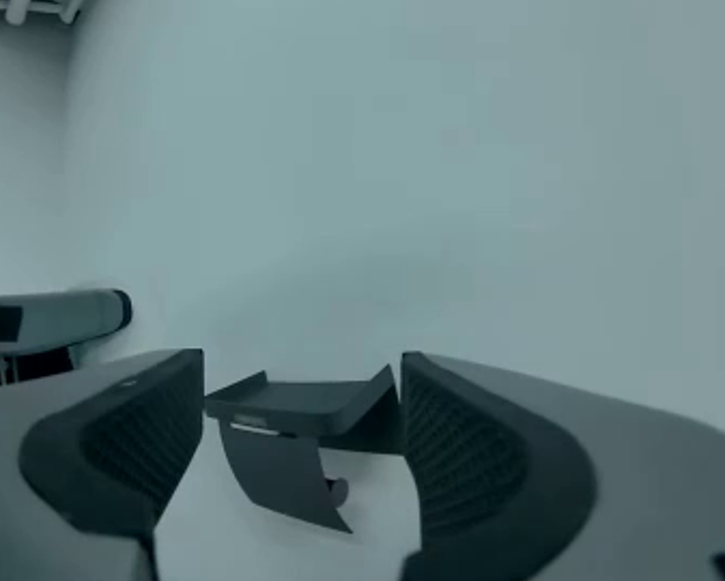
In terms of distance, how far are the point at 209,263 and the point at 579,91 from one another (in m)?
0.49

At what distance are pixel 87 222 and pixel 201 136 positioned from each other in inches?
24.26

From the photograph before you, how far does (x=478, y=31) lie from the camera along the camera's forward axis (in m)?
0.24

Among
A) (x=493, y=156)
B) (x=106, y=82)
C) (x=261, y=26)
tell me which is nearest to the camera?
(x=493, y=156)

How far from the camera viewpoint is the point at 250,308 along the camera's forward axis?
42.4cm

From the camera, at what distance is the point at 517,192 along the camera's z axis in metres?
0.26

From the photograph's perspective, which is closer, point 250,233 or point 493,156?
point 493,156

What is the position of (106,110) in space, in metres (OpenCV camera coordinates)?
(-0.706, -0.461, 0.628)

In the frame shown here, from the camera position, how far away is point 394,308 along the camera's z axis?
0.33 metres

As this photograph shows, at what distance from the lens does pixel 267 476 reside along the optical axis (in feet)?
1.02

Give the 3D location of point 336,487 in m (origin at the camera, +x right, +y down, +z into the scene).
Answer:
(-0.017, 0.174, 0.283)

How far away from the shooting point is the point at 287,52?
13.15 inches

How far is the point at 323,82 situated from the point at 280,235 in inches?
7.53

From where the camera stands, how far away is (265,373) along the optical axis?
42.6 centimetres

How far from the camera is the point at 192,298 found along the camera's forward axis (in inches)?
19.16

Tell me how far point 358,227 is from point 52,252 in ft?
4.08

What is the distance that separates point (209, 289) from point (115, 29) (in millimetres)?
953

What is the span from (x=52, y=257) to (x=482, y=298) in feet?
4.44

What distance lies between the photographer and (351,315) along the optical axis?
13.86 inches

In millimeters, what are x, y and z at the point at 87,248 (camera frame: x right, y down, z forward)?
(-783, -74, 738)

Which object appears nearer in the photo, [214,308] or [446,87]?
[446,87]

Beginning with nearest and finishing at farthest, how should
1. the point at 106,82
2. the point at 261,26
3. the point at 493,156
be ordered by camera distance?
the point at 493,156
the point at 261,26
the point at 106,82
